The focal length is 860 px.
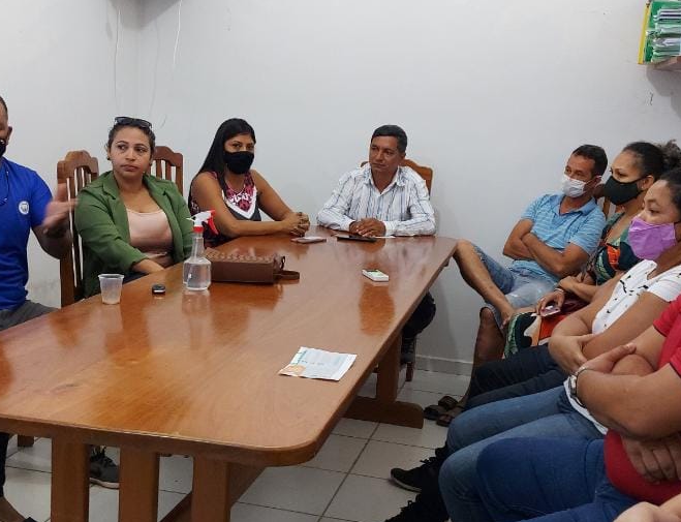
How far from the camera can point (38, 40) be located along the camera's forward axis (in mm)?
3885

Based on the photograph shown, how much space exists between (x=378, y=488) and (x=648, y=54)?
2387mm

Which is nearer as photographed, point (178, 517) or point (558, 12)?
point (178, 517)

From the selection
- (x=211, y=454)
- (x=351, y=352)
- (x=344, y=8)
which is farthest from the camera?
(x=344, y=8)

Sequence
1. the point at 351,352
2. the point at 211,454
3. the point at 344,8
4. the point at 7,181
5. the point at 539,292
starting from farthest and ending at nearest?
the point at 344,8 > the point at 539,292 > the point at 7,181 > the point at 351,352 > the point at 211,454

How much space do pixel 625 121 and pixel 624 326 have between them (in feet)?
7.79

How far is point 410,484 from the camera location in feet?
10.1

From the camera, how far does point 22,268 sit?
118 inches

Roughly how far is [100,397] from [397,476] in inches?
67.0

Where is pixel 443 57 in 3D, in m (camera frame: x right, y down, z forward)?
(0.53, -1.03, 4.43)

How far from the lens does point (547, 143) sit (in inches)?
172

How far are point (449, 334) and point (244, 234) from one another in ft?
4.46

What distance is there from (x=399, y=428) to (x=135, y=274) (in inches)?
53.2

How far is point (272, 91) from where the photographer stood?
4.65m

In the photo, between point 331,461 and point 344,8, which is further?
point 344,8

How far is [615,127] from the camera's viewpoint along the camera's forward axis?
429 cm

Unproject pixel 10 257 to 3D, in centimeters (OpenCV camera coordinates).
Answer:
(-113, -1, 295)

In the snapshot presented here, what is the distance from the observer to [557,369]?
2783 mm

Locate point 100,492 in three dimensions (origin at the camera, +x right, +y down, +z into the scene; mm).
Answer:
(-837, 810, 2953)

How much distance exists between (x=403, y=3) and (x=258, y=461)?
11.4 feet

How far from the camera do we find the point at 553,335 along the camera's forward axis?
7.96ft

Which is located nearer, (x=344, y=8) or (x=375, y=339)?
(x=375, y=339)

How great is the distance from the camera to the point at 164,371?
184cm
